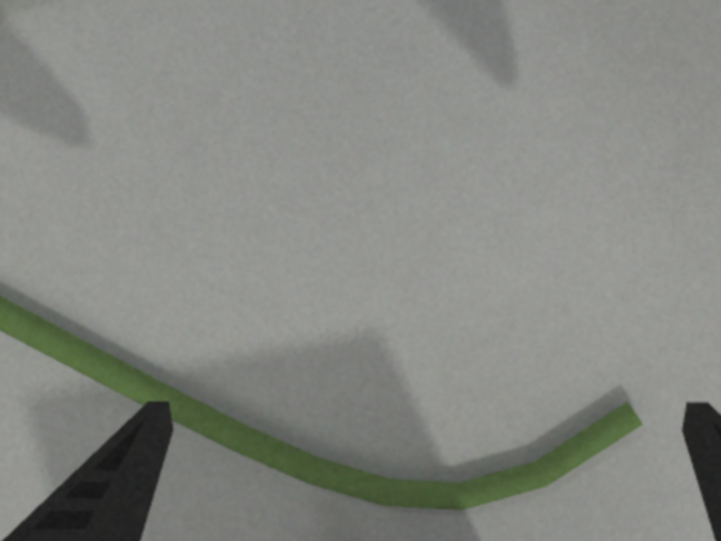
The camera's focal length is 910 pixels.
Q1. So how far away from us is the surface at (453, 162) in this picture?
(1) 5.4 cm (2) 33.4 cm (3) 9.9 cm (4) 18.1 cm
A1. 4

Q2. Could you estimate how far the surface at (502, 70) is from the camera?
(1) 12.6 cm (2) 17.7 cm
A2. 2

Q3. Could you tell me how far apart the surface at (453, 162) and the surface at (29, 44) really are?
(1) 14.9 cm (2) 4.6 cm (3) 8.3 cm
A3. 3

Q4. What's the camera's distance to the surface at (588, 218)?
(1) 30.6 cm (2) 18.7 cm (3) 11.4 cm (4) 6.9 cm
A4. 2

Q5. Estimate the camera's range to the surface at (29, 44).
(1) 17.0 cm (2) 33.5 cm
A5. 1

